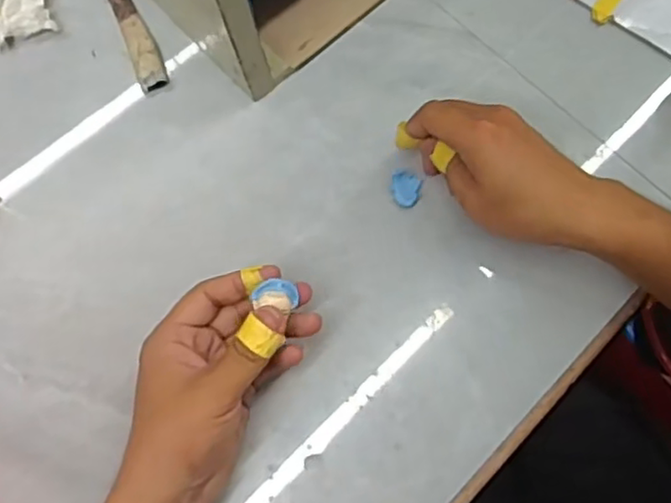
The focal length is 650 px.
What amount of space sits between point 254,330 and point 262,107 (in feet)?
0.650

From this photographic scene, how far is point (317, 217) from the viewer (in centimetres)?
48.6

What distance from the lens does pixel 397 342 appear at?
18.17 inches

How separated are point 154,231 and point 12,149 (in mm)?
138

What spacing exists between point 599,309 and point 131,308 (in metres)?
0.329

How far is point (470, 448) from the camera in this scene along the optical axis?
44.0 cm

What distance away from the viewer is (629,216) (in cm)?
39.4

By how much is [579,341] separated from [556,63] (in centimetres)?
22.7

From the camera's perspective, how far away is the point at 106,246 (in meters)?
0.491

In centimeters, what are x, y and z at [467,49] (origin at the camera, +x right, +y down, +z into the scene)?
(11.1, -17.0, 51.5)

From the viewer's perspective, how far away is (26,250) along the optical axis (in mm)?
497

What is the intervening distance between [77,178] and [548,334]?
1.199 ft

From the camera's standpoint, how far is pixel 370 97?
50.2 cm

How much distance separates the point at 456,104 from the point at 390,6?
0.151 metres

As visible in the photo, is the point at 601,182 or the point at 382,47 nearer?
the point at 601,182

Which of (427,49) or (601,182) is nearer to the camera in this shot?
(601,182)

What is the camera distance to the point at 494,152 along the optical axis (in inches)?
15.63

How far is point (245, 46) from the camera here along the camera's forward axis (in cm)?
44.7

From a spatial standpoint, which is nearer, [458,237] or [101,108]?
[458,237]

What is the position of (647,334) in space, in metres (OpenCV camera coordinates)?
(0.342, 0.088, 0.701)

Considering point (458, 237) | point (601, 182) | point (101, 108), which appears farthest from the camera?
point (101, 108)

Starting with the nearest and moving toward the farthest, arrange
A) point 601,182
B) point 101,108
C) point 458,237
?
1. point 601,182
2. point 458,237
3. point 101,108

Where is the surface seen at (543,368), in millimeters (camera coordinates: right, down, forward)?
(145, 78, 452)
